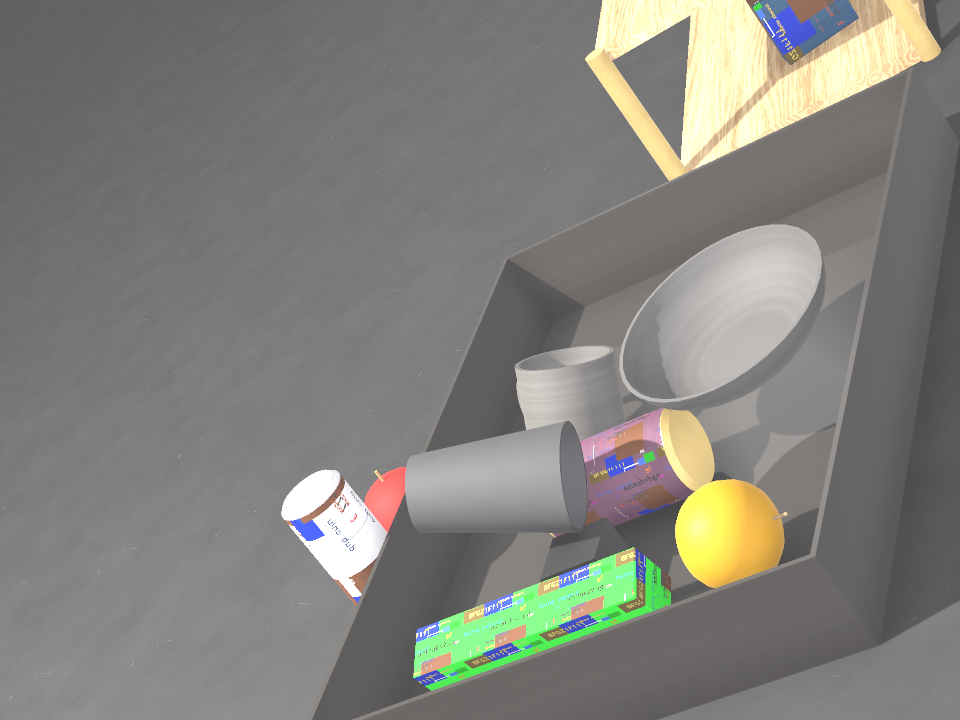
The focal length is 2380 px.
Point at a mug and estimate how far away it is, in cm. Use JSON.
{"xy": [571, 389], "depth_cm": 174.1}
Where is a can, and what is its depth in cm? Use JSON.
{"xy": [645, 465], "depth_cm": 165.4}
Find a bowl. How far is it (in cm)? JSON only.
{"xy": [725, 319], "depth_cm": 173.0}
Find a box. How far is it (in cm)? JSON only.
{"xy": [539, 618], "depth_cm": 158.3}
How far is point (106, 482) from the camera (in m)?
2.446
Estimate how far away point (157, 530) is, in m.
2.256
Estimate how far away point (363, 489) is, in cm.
204.4
